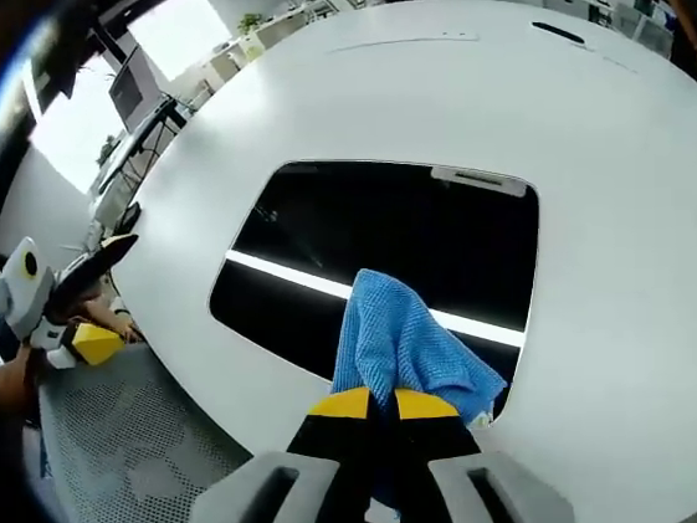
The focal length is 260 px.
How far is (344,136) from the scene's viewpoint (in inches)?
9.56

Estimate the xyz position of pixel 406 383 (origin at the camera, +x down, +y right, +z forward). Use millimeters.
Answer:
(51, 24, 98)

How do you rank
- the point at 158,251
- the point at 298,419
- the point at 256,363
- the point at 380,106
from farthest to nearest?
the point at 158,251 > the point at 380,106 > the point at 256,363 > the point at 298,419

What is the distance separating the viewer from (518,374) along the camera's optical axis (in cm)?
10.7

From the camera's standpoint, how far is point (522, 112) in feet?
0.60

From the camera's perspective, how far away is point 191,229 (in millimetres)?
281

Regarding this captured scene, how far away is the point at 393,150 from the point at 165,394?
319 mm

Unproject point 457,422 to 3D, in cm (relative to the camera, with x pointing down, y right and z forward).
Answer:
(5.4, 3.6, 7.0)

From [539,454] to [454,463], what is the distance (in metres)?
0.09

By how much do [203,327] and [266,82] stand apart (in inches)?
20.22

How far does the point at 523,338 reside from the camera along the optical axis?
109 mm

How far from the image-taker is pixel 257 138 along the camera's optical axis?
316 mm

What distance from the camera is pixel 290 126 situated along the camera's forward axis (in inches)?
11.75

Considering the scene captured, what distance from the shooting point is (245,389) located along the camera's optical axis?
0.541 ft

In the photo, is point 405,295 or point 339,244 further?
point 339,244

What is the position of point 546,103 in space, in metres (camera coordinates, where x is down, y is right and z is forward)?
(-0.171, 0.202, 0.178)

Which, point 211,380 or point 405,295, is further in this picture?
point 211,380

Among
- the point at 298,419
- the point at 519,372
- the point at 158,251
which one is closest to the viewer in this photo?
the point at 519,372

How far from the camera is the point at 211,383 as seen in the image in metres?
0.18

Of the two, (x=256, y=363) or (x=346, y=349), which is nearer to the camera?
(x=346, y=349)

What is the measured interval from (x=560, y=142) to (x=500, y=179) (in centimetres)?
9.2

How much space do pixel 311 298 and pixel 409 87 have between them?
26.3cm

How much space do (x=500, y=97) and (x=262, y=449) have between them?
37.8cm
